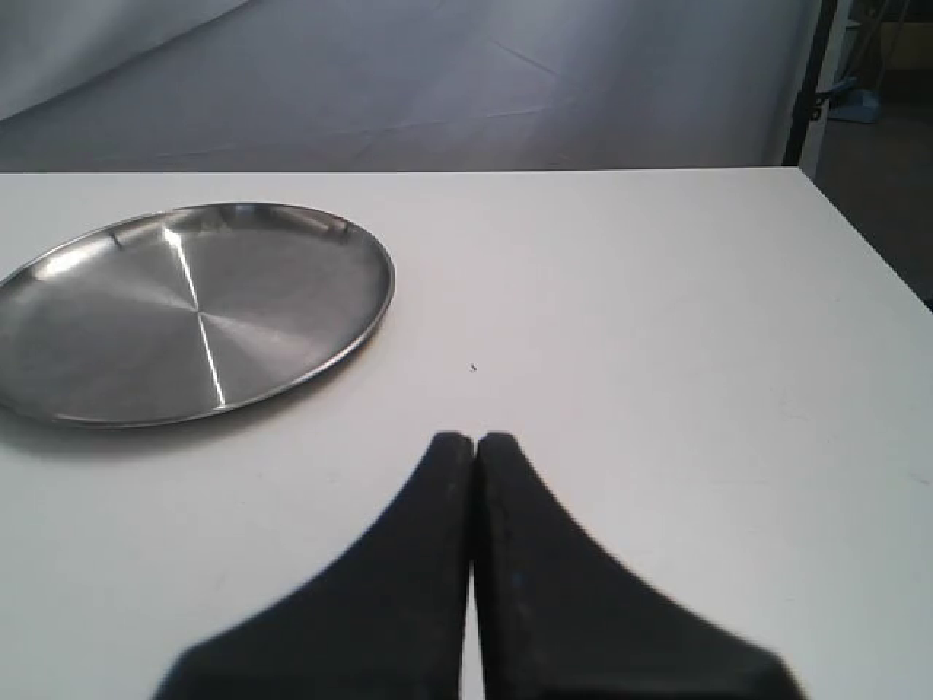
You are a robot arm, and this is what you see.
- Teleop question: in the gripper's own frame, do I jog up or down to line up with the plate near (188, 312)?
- Down
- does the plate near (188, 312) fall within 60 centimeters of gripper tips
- Yes
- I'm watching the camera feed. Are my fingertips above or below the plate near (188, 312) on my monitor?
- Below
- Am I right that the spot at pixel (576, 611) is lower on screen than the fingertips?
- Yes
